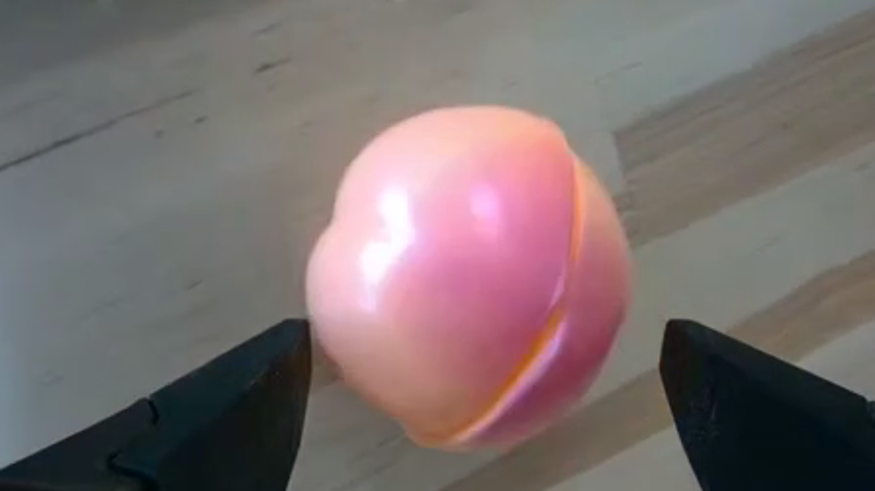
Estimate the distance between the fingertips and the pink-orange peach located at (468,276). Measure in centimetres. 2.1
